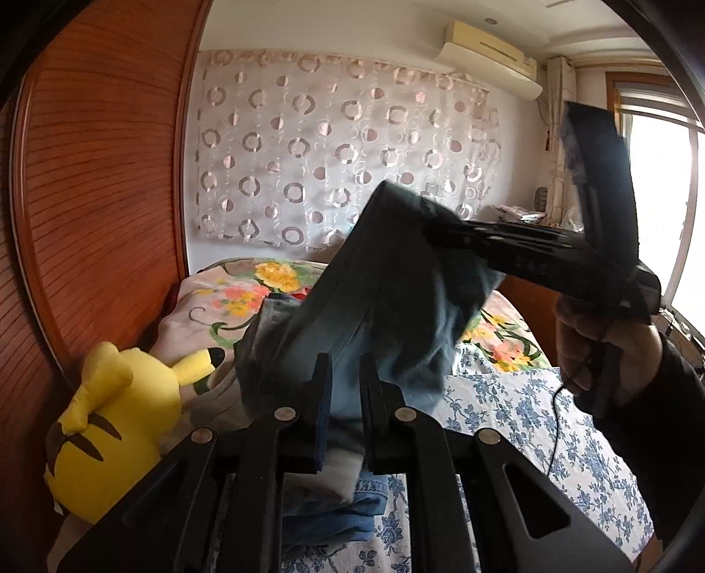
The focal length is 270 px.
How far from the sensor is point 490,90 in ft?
4.462

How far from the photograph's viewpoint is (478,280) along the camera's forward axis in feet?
0.533

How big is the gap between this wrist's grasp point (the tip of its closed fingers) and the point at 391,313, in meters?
0.048

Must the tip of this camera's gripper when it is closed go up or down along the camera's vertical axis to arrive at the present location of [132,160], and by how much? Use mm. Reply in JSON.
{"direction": "up", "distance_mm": 405}

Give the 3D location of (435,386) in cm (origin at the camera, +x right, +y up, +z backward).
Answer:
(5.7, -5.4, -15.9)

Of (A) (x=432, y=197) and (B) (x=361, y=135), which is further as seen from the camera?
(A) (x=432, y=197)

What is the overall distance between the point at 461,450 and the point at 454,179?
199.2 centimetres

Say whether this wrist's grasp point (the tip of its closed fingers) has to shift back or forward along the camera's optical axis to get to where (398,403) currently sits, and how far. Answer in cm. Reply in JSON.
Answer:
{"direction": "back", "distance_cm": 4.4}

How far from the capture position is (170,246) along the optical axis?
2.662 ft

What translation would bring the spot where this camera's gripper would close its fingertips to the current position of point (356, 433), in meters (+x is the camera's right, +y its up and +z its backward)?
(0.008, -0.050, -0.030)

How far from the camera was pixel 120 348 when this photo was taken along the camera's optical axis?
548mm

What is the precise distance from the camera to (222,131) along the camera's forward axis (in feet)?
4.661

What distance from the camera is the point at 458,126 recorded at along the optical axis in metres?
1.510

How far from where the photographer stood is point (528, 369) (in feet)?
2.546

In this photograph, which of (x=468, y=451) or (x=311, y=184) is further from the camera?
(x=311, y=184)

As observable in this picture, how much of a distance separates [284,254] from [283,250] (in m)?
0.033

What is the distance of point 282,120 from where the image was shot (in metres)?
1.441

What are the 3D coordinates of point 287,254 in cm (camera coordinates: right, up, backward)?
(-40.3, 31.7, -187.4)

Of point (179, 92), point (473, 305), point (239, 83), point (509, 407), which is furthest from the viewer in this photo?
point (239, 83)

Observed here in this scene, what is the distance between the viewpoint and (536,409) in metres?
0.320

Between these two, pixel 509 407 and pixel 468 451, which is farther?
pixel 509 407

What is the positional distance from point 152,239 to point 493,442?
0.931 meters

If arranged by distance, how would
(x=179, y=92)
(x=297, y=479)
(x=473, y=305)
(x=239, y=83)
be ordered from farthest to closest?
(x=239, y=83) > (x=179, y=92) > (x=473, y=305) > (x=297, y=479)

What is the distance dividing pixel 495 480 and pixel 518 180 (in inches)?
92.80

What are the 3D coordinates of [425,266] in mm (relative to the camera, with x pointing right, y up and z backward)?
(49, 20, -161)

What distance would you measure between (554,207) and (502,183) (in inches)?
17.99

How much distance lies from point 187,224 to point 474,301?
2037 millimetres
